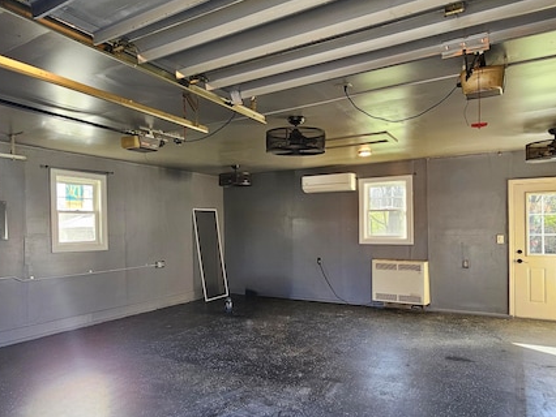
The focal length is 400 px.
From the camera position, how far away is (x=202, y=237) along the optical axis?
7.72m

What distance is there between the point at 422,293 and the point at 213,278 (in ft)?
12.7

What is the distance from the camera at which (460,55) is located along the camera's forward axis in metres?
2.38

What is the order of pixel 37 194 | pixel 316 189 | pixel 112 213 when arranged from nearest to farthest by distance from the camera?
pixel 37 194 → pixel 112 213 → pixel 316 189

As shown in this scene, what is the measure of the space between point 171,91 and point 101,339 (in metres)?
3.33

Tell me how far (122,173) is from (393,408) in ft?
16.5

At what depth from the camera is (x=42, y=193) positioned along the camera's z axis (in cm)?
499

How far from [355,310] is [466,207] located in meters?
2.31

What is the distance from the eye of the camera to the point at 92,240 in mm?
5611

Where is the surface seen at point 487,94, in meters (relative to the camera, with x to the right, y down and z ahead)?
(1.20, -0.65, 2.42)

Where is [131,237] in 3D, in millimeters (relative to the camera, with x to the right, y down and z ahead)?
(-2360, 479, 6204)

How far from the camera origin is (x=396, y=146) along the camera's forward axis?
17.8 feet

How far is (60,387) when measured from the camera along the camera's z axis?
127 inches

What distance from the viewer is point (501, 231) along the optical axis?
19.7 feet

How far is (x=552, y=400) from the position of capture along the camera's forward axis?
309 cm

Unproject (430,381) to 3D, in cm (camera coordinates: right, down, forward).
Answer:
(131, 151, 346)

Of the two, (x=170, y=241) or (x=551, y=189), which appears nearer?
(x=551, y=189)

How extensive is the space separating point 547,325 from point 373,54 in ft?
16.2

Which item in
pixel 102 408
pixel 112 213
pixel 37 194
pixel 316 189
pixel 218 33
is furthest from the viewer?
pixel 316 189

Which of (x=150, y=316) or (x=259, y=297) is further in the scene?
(x=259, y=297)

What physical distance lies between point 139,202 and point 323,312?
137 inches

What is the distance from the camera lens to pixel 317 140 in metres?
3.32
